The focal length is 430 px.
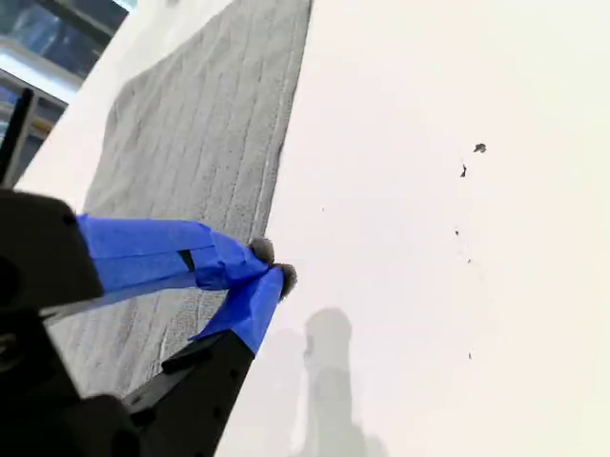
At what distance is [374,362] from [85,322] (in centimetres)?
26.6

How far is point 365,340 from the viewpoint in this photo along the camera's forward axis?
0.146 meters

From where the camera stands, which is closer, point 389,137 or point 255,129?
point 389,137

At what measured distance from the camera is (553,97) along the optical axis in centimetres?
12.7

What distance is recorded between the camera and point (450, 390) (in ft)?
0.395

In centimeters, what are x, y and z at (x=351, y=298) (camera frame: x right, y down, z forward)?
(1.5, 2.6, 15.6)

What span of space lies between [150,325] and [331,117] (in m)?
0.159

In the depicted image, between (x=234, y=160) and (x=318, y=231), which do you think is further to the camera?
(x=234, y=160)

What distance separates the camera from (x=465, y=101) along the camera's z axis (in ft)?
0.488

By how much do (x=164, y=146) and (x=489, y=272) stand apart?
0.890 ft

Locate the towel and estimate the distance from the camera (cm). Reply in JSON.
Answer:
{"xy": [201, 143], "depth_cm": 28.3}

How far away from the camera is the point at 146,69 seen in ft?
1.402

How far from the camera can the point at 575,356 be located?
103mm

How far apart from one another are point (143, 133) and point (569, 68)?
32.8 cm

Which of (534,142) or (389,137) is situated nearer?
(534,142)

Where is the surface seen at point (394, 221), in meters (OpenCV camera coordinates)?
(0.031, -0.002, 0.154)

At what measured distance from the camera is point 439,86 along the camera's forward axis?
0.159 m

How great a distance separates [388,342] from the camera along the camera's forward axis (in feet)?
0.457
